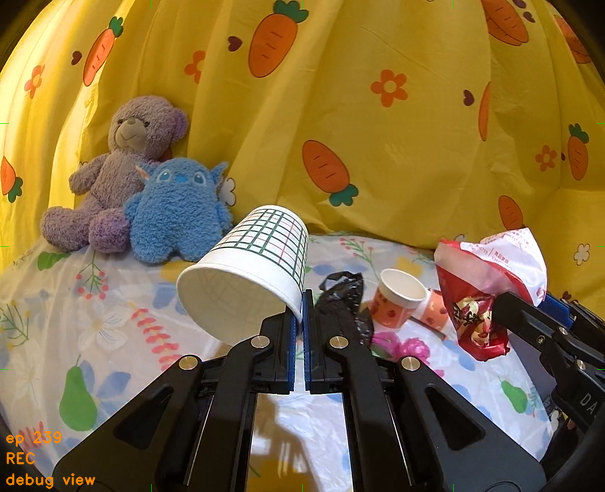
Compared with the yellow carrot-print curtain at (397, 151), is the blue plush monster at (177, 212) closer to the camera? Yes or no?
Yes
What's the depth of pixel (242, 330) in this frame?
136 millimetres
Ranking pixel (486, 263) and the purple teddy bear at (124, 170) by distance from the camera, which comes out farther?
The purple teddy bear at (124, 170)
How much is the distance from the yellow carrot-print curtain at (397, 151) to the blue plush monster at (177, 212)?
414 millimetres
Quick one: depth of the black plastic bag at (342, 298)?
227 millimetres
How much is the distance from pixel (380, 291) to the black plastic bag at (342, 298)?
81 millimetres
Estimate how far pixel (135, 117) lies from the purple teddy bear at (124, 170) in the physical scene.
114 millimetres
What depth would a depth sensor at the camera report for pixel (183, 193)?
336 millimetres
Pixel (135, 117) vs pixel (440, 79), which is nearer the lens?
Pixel (440, 79)
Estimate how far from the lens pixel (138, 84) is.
337 millimetres
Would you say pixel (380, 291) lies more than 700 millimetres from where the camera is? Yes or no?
No
